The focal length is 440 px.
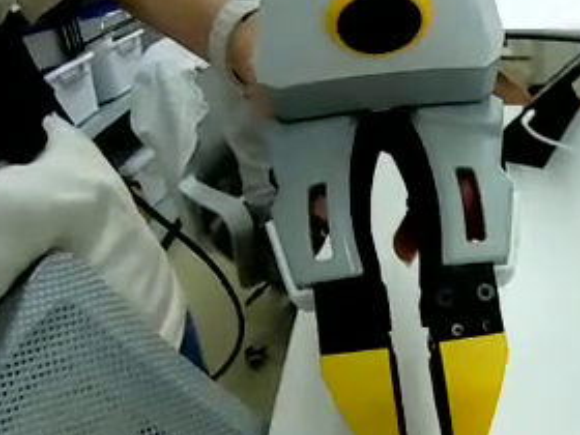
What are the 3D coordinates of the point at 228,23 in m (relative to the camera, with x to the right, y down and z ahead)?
(-0.038, -0.102, 0.217)

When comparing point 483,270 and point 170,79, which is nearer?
point 483,270

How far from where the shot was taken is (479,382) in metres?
0.108

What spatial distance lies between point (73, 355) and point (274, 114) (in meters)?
0.143

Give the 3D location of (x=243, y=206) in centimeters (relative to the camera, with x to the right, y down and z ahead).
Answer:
(-9.2, -2.3, 86.3)

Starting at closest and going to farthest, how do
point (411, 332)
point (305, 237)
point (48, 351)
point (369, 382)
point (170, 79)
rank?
point (369, 382), point (305, 237), point (48, 351), point (411, 332), point (170, 79)

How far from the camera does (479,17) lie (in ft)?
0.334

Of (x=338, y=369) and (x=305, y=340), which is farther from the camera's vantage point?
(x=305, y=340)

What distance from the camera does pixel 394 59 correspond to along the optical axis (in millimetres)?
117

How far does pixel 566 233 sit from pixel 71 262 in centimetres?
35.1

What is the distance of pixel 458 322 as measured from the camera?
11.6 cm

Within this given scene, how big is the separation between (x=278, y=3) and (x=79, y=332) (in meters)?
0.168

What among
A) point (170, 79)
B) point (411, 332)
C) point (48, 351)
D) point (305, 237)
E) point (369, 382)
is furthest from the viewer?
point (170, 79)

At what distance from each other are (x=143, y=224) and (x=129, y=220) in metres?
0.025

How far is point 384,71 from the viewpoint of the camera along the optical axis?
0.398 ft

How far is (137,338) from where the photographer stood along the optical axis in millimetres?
213

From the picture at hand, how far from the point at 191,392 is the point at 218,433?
3.0 centimetres

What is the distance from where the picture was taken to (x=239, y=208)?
852mm

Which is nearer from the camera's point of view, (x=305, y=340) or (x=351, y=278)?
(x=351, y=278)

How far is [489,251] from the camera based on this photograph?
0.121 m

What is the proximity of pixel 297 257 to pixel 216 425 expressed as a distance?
0.147 metres

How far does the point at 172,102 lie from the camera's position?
976 mm

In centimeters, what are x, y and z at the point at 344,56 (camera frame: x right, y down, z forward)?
(1.3, -4.6, 11.9)
